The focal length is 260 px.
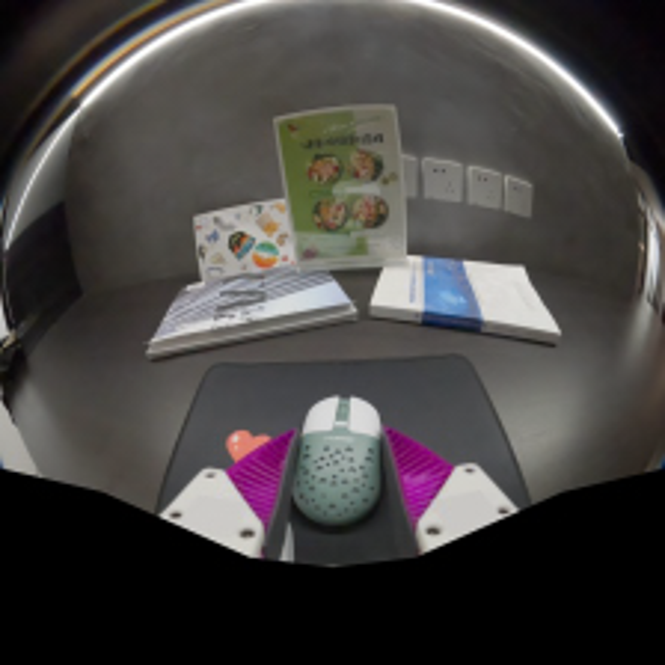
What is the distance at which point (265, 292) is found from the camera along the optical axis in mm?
415

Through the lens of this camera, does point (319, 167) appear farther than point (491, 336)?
Yes

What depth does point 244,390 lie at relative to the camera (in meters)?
0.25

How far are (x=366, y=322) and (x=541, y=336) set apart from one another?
0.26 meters

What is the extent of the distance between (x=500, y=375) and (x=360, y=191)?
0.36 meters

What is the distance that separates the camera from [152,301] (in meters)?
0.47

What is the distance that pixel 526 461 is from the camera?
0.15 meters

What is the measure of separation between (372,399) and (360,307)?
0.599 ft

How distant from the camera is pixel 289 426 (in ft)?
0.69

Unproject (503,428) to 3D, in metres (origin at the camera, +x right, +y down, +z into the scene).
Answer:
(0.154, 0.088, 0.184)

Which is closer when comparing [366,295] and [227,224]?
[366,295]

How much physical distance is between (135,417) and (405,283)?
415mm

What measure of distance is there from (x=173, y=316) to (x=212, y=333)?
0.425 ft

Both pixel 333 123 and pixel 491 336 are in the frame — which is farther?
pixel 333 123

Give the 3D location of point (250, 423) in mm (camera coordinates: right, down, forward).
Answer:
(-73, 81, 213)

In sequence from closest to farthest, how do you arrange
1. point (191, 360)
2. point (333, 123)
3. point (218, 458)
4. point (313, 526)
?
1. point (313, 526)
2. point (218, 458)
3. point (191, 360)
4. point (333, 123)

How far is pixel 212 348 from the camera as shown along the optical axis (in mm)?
317

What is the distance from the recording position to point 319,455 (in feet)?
0.42

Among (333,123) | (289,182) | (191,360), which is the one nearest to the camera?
(191,360)

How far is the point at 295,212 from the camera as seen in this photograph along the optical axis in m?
0.43

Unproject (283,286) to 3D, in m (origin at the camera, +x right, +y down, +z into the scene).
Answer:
(-0.083, -0.076, 0.430)

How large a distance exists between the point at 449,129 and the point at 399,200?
0.752 ft

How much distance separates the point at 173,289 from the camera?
0.51 meters
